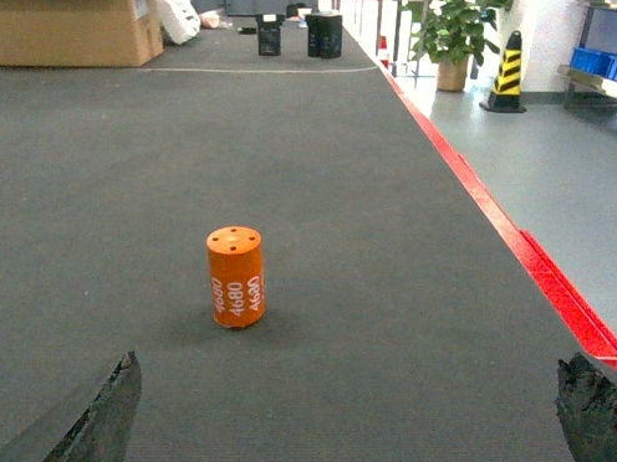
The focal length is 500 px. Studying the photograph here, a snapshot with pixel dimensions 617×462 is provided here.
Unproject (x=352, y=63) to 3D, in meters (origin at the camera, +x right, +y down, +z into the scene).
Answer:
(0.136, -0.523, 1.554)

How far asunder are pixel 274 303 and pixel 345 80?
0.997 metres

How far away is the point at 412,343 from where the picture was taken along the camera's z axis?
0.413 meters

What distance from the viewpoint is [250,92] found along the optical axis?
47.45 inches

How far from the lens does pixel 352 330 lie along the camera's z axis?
1.396 feet

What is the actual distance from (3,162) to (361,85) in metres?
0.840

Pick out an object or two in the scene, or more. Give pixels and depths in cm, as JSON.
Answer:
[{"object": "orange cap", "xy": [235, 276], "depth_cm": 39.6}]

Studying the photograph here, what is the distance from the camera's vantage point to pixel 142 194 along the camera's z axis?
67.8 centimetres

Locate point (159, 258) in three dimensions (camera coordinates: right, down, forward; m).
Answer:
(-0.158, 0.030, 0.524)

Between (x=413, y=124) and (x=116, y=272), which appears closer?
(x=116, y=272)

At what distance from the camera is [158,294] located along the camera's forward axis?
465 millimetres

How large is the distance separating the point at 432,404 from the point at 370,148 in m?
0.567

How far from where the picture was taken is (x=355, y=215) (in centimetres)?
62.9

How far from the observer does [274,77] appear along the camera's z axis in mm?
1357

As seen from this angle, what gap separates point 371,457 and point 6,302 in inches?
14.03

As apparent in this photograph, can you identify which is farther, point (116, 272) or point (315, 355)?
point (116, 272)

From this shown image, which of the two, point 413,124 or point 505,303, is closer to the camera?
point 505,303

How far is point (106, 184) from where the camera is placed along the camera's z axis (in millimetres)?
707
